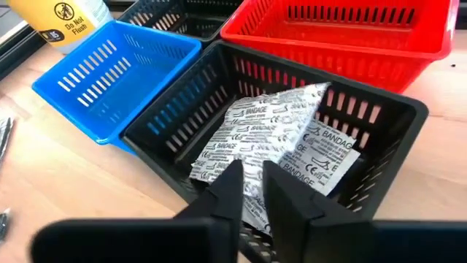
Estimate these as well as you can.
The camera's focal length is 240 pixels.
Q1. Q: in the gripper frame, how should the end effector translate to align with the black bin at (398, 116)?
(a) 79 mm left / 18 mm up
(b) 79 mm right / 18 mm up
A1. (b)

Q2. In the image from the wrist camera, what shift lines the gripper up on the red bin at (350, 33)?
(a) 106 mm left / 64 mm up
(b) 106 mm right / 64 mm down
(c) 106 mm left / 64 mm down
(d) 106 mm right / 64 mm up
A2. (d)

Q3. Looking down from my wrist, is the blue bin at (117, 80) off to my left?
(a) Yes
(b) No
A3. (a)

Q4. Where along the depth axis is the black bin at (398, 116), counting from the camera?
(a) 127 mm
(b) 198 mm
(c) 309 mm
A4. (a)

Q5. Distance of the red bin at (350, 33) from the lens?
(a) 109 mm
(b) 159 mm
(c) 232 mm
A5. (c)

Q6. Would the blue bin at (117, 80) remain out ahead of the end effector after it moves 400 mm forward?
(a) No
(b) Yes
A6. (a)

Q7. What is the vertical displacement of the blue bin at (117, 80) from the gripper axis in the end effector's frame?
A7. 11 mm up

